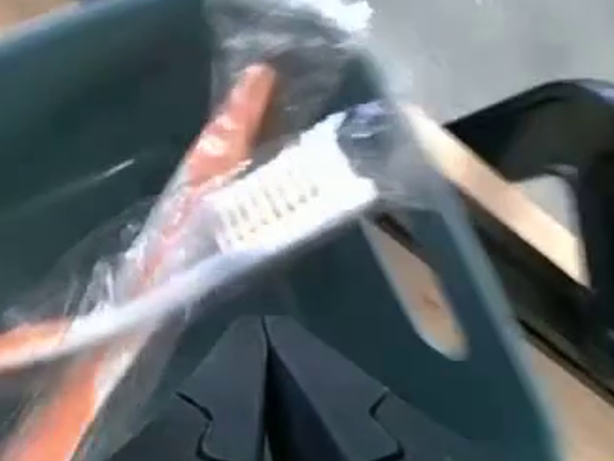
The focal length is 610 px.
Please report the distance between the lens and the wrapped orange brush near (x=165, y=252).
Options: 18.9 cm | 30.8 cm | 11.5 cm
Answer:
11.5 cm
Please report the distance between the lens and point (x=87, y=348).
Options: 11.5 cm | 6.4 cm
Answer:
11.5 cm
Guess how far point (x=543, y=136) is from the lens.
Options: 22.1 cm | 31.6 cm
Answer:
22.1 cm
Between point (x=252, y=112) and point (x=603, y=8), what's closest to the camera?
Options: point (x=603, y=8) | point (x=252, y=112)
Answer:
point (x=252, y=112)
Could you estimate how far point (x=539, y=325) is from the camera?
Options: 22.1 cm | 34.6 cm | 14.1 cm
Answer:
22.1 cm
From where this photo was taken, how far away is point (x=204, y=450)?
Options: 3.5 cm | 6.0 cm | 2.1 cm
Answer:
6.0 cm
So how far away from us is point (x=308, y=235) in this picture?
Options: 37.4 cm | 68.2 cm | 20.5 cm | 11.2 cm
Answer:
11.2 cm
